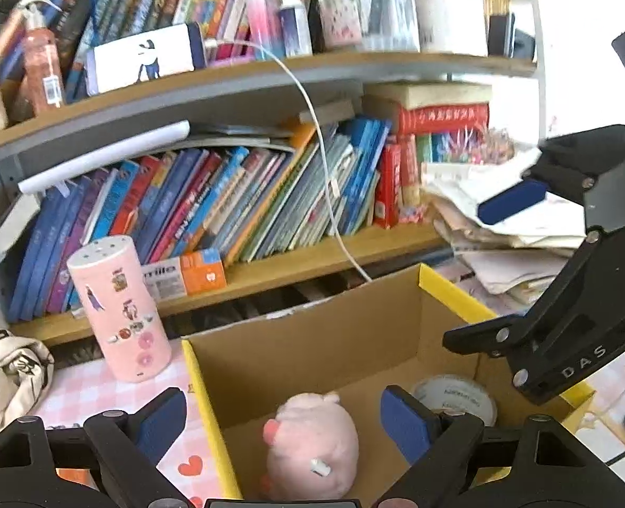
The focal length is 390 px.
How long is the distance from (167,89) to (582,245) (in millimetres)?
440

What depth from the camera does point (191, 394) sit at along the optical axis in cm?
40.7

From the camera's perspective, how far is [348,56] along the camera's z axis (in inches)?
18.02

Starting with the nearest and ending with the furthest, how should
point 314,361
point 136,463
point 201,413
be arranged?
point 136,463
point 201,413
point 314,361

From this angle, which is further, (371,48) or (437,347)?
(371,48)

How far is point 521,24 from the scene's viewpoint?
0.54 meters

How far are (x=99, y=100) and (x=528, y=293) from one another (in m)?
0.58

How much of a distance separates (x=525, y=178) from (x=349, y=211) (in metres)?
0.42

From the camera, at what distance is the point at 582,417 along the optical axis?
0.21 metres

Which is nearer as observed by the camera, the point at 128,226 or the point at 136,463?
the point at 136,463

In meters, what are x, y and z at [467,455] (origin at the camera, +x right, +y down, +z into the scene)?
(0.035, 0.043, 0.073)

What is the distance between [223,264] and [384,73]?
0.41 metres

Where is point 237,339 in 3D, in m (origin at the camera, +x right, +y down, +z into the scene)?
(-0.063, 0.072, 0.322)

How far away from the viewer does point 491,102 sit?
2.179 ft

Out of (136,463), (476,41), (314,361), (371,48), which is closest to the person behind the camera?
(136,463)

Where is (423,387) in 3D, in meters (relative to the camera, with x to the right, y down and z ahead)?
(0.103, 0.119, 0.334)

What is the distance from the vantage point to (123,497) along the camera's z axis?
0.06 meters

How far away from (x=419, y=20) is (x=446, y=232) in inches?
12.70

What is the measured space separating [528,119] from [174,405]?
2.406ft

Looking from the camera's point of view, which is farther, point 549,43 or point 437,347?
point 549,43

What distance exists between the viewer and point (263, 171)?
56.2cm

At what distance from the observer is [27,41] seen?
33.1cm

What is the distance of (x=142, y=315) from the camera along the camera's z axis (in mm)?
412
